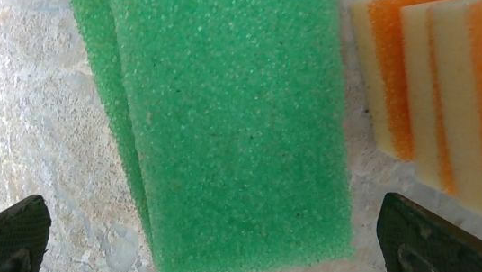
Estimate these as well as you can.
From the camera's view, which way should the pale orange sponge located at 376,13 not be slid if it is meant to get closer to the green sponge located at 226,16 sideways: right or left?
right

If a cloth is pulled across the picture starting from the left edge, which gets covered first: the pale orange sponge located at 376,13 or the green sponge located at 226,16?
the green sponge

